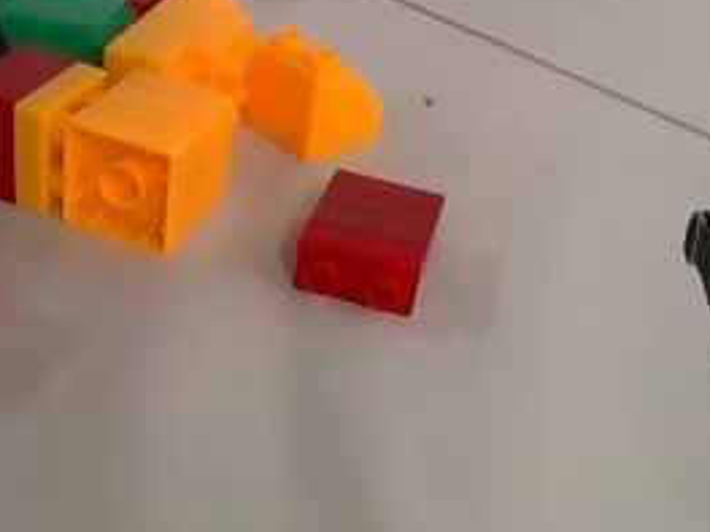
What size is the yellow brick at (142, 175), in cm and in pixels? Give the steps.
Actual span ≈ 4.6 cm
Endpoints: (126, 241), (168, 79)
Span in the image = √((168 - 126)² + (241 - 79)²) = 167 px
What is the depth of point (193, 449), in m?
0.219
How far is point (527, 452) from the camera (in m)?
0.228
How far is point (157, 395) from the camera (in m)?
0.232
